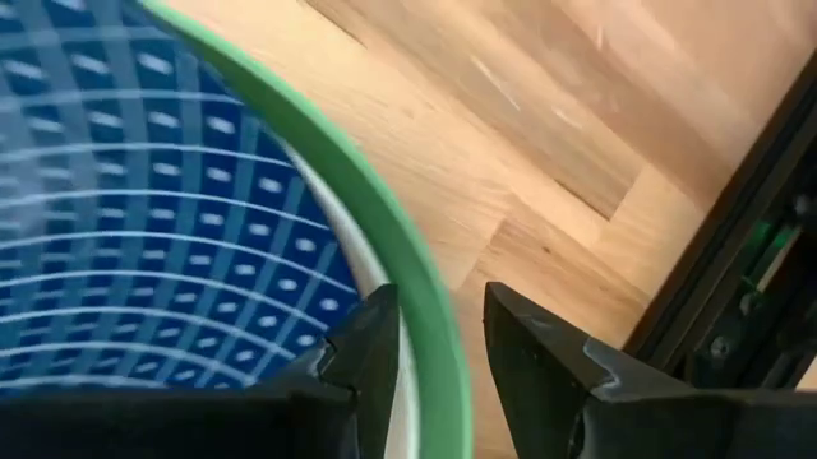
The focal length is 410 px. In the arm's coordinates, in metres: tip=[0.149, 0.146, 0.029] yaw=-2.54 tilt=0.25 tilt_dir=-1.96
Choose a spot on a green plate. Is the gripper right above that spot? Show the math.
Green plate: at (382, 242)
Where the gripper would land: (423, 268)
Gap right in the image ≈ -0.012 m
Gap up in the image ≈ 0.008 m
Image right, in the arm's axes = (cos(yaw), sin(yaw)) = (cos(-2.54), sin(-2.54)) = (-0.824, -0.566)
Image up, in the arm's axes = (-sin(yaw), cos(yaw)) = (0.566, -0.824)
Move = gap right × image right + gap up × image up = -0.012 × (-0.824, -0.566) + 0.008 × (0.566, -0.824) = (0.014, 0.000) m
Goal = tip + move = (0.149, 0.146) + (0.014, 0.000) = (0.163, 0.146) m
Distance to move = √(0.014² + 0.000²) = 0.014 m
Lined up (within 0.02 m)? 0.014 < 0.02, so yes
